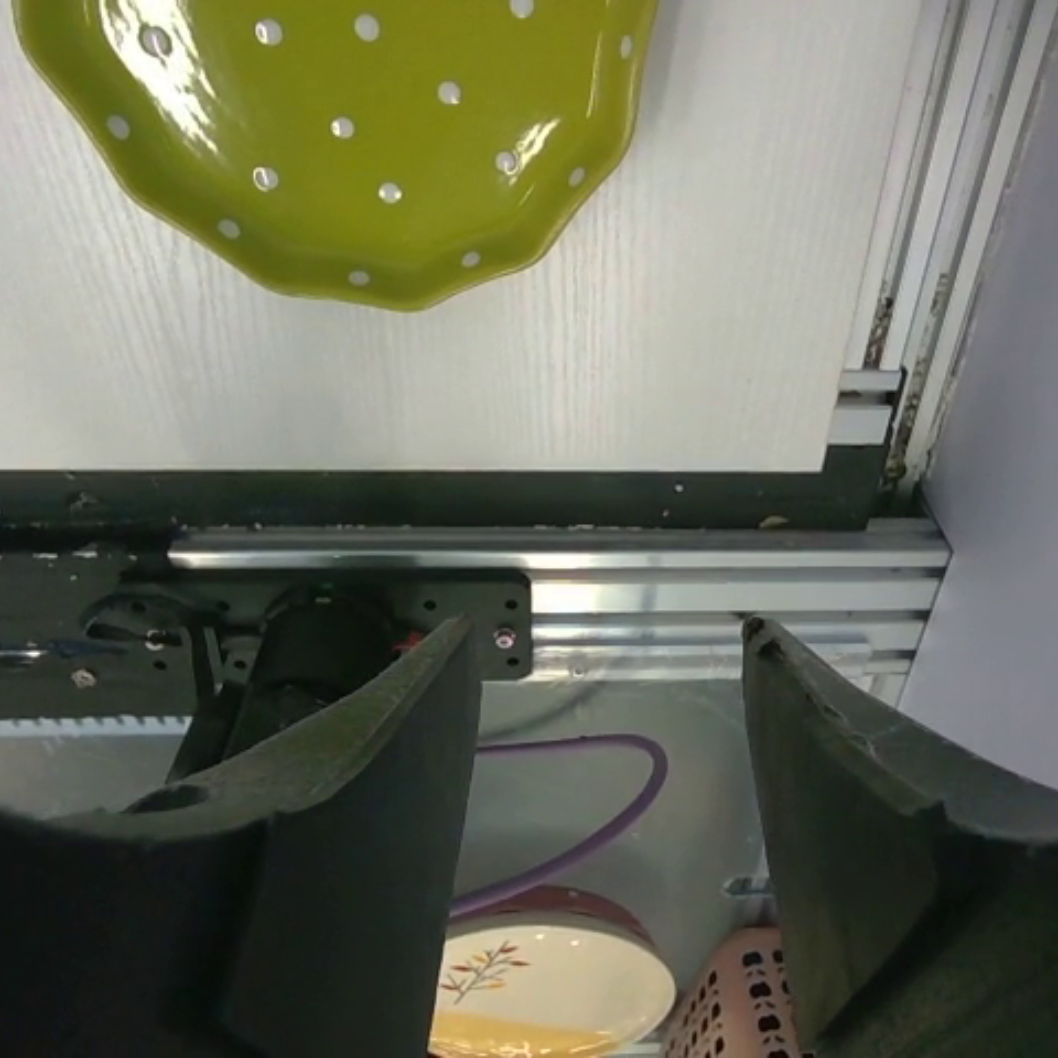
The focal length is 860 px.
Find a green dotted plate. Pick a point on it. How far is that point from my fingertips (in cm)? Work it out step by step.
Where the fingertips would meet: pixel (610, 629), depth ~ 14.9 cm
Green dotted plate: pixel (380, 153), depth ~ 30.1 cm
Forward = object depth - fingertip depth = 30.1 - 14.9 = 15.2 cm
Right of the fingertips ~ -8.3 cm
Down from the fingertips ~ -15.0 cm
Straight-line distance = sqrt(forward**2 + right**2 + down**2) = sqrt(15.2**2 + (-8.3)**2 + (-15.0)**2) = 22.9 cm
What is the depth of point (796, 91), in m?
0.308
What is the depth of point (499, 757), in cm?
50.6
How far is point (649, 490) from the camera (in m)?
0.423
